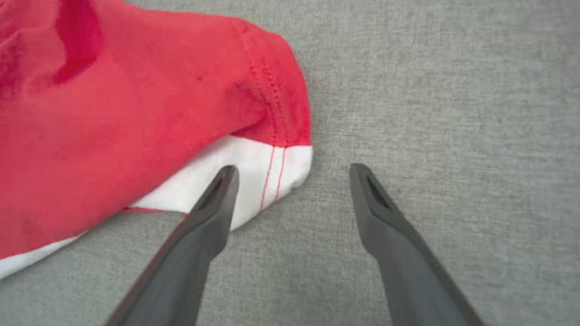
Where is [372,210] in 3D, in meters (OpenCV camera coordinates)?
(0.025, 0.014, 0.084)

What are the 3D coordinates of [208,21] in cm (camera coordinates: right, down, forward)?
(-3.3, -5.7, 10.9)

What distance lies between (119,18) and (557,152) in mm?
193

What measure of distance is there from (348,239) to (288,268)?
26 mm

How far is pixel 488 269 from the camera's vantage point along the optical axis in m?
0.094

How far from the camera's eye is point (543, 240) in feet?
0.300

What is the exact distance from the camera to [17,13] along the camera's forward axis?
0.153m

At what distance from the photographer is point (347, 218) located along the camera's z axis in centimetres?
10.9

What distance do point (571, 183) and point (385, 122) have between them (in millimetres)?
64

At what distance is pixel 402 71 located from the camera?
0.114 meters

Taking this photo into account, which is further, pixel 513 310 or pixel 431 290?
pixel 513 310

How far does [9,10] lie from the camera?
153 mm

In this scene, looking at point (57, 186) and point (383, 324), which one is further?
point (57, 186)

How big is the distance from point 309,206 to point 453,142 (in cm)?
5.9

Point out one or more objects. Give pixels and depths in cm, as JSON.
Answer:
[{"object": "garment", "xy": [62, 117], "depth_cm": 13.5}]

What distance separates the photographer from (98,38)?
152mm

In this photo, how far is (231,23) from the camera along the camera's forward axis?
0.106 metres

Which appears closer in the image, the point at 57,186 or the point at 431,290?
the point at 431,290
